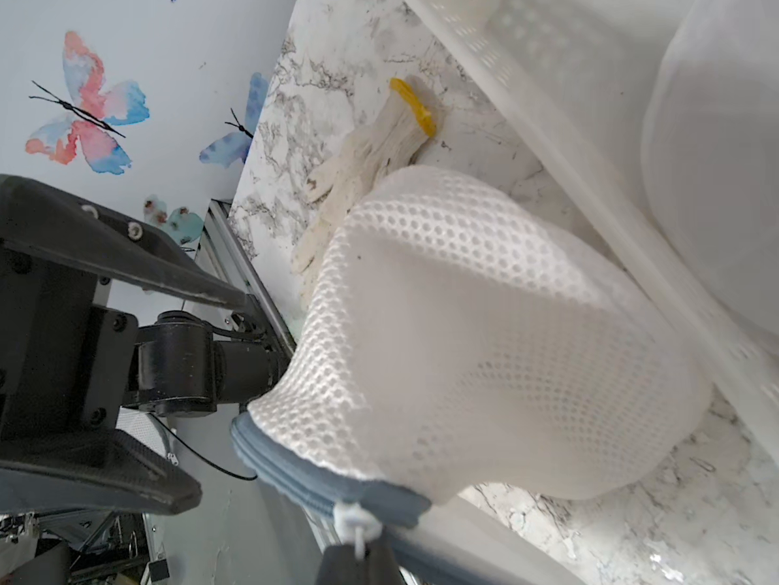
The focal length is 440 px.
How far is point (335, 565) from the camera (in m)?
0.08
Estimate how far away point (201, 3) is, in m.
0.53
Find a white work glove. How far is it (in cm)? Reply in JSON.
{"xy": [379, 148], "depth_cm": 36.4}
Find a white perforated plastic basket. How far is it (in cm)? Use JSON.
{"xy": [557, 14], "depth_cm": 25.5}
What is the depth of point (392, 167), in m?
0.35
